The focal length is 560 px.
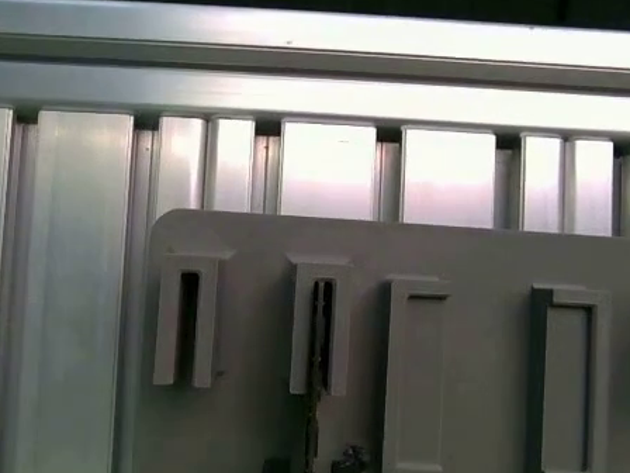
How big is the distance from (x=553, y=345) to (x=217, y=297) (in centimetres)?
10.0

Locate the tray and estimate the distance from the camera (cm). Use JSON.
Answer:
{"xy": [242, 449], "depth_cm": 16.8}

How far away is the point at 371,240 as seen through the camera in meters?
0.175

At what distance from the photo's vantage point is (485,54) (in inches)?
7.42

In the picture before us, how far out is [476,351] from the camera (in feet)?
0.576

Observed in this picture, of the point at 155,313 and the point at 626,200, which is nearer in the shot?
the point at 155,313

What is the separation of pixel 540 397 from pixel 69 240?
15.3cm

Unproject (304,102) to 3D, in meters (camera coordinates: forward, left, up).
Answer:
(0.183, 0.004, 0.044)

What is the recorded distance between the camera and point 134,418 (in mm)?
170

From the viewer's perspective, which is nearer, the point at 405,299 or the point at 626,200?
the point at 405,299

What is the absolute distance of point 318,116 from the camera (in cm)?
18.3

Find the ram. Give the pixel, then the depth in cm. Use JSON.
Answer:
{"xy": [318, 323], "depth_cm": 15.3}

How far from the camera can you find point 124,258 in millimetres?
173

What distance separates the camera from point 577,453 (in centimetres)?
16.7

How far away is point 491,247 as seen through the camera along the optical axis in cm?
17.8

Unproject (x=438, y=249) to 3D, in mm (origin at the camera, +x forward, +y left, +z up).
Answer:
(176, -38, -4)

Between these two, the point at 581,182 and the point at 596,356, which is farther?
the point at 581,182

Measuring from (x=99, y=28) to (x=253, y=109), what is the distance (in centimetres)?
5.7

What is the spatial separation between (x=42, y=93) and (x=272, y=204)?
83mm
